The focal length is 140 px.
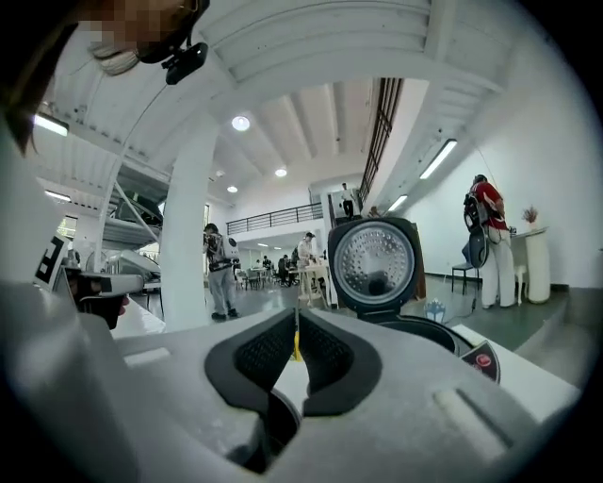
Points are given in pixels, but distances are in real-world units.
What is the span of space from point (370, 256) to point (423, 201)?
4.093 m

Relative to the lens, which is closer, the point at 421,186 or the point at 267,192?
the point at 421,186

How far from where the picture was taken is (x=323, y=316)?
9.2cm

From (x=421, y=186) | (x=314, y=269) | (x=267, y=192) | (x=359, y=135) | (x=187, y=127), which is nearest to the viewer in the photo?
(x=187, y=127)

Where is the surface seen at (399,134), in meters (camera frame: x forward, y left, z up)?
(1.670, -1.585, 1.633)

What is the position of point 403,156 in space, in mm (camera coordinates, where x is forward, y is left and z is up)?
(1888, -1781, 1385)

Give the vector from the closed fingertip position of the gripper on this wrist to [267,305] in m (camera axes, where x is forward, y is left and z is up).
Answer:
(2.841, 0.688, -1.437)

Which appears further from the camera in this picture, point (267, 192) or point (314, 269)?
point (267, 192)

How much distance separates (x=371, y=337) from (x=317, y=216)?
6250mm

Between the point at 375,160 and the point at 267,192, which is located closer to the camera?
the point at 375,160

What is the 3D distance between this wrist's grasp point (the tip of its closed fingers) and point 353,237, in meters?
0.332

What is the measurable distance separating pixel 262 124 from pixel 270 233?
4502mm

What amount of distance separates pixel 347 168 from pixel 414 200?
355.2 centimetres

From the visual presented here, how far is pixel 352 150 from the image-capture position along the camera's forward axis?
5.842 metres

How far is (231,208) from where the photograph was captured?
24.060 feet

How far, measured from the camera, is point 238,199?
285.27 inches

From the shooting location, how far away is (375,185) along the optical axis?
3450 millimetres

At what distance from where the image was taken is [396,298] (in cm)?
34.2

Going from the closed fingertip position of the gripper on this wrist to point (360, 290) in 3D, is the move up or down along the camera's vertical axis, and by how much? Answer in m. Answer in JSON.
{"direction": "down", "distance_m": 0.098}

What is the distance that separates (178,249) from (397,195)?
495.5 cm

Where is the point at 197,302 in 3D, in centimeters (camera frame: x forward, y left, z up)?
(87.1, 74.7, -47.6)

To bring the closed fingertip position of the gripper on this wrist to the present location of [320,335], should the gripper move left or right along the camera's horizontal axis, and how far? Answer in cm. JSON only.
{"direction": "right", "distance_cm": 2.1}

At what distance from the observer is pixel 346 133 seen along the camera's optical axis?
16.033ft

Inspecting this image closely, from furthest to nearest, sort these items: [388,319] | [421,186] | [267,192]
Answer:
1. [267,192]
2. [421,186]
3. [388,319]

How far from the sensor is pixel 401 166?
219.8 cm

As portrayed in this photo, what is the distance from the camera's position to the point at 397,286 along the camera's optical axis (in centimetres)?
35.1
